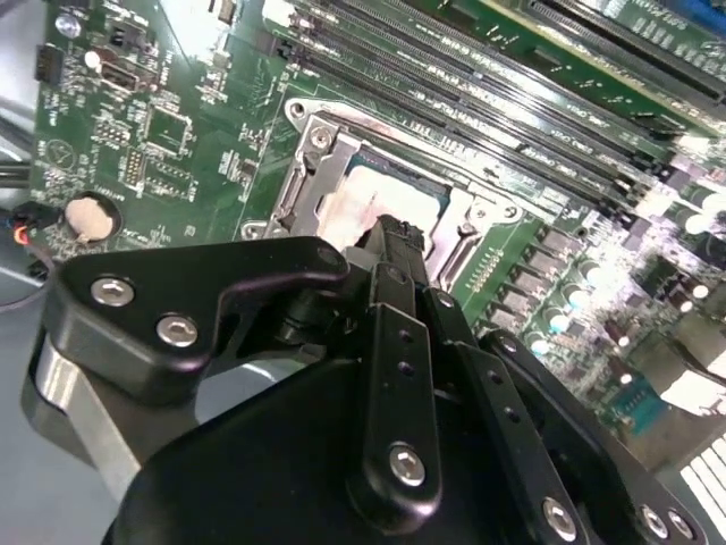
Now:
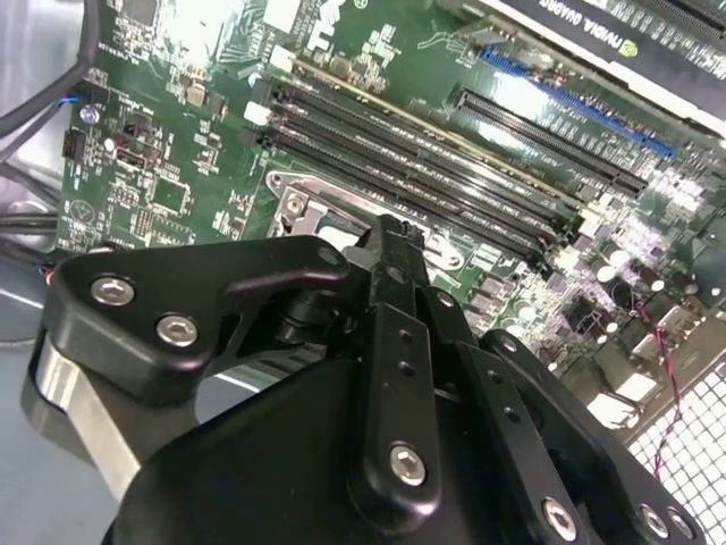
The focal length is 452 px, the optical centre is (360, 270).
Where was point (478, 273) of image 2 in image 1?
[537, 226]
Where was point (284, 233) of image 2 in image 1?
[306, 177]
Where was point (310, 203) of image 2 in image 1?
[339, 137]
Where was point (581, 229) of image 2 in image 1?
[673, 164]
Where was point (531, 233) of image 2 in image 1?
[607, 172]
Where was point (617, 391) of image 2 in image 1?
[708, 368]
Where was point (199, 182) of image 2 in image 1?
[203, 113]
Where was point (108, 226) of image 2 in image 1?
[92, 172]
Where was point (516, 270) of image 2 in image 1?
[584, 224]
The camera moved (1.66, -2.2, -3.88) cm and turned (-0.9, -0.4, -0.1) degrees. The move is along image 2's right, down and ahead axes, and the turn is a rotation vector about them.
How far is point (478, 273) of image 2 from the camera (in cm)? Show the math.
Match in image 1: (537, 226)
Lens distortion: small
With the camera's turn undone = (537, 226) rotated by (0.9, 0.4, 0.1) degrees = (541, 219)
Disparity in x = 541 - 478 = 63 px
Pixels from centre = 541 - 360 = 181 px
Depth = (focal length · move right - pixels from centre · move ahead) / disparity = (452 · 1.66 - 181 · (-3.88)) / 63 = (750.32 - (-702.28)) / 63 = 1452.6 / 63 = 23.1 cm
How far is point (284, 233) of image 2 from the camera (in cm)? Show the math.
Match in image 1: (306, 177)
Lens distortion: small
With the camera's turn undone = (306, 177) rotated by (0.9, 0.4, 0.1) degrees = (309, 170)
Disparity in y = 170 - 233 = -63 px
Pixels from centre = 170 - 270 = -100 px
Depth = (focal length · move down - pixels from centre · move ahead) / disparity = (452 · (-2.2) - (-100) · (-3.88)) / (-63) = (-994.4 - 388) / (-63) = -1382.4 / (-63) = 21.9 cm
